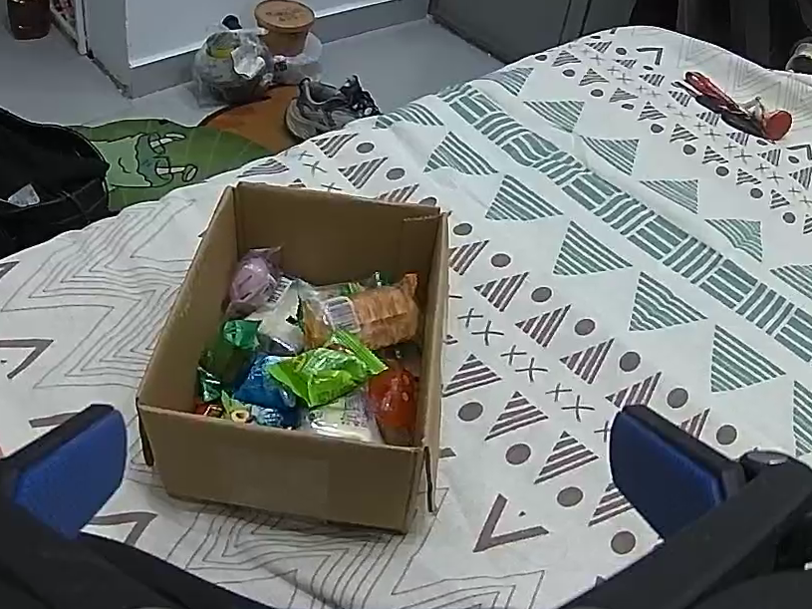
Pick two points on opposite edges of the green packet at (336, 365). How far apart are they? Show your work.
Actual span ≈ 5.4 cm
Endpoints: (289, 388), (370, 350)
Span in the image = sqrt((370 - 289)^2 + (388 - 350)^2) = 89 px
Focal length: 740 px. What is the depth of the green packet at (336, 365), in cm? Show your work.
Distance from the camera = focal length * actual span / span in the image = 740 * 5.4 / 89 = 44.9 cm
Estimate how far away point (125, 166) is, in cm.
138.4
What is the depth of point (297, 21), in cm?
160.0
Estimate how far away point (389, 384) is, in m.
0.453
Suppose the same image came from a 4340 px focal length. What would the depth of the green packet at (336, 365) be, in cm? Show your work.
Distance from the camera = focal length * actual span / span in the image = 4340 * 5.4 / 89 = 263.3 cm
